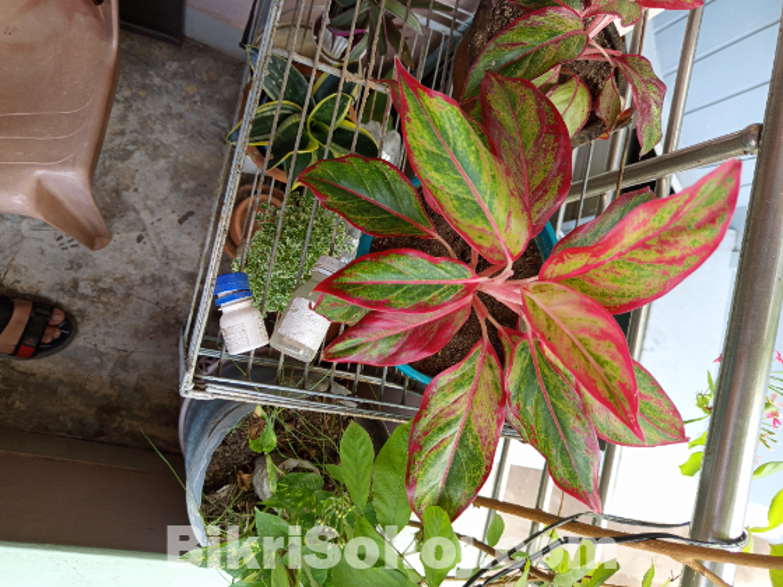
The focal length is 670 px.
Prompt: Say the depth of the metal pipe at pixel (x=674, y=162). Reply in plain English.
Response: Looks like 66.3 cm.

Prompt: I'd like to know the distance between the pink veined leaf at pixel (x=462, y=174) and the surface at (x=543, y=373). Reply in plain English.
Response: It comes to 17.9 cm.

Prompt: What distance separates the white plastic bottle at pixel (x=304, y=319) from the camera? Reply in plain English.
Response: The camera is 67.5 cm from the white plastic bottle at pixel (x=304, y=319).

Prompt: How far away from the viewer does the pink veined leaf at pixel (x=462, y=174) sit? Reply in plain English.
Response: Somewhere near 47.9 cm.

